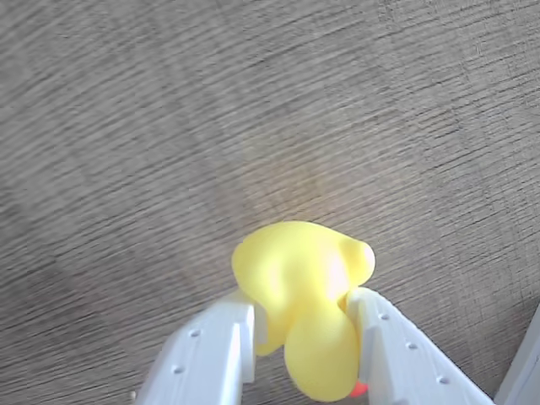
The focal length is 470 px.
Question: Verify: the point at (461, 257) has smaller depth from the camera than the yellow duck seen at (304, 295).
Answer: No.

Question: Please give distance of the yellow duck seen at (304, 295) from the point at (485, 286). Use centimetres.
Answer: Approximately 8.2 cm.

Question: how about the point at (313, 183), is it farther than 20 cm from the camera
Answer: No.

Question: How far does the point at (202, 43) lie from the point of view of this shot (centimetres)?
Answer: Depth: 9.9 cm.

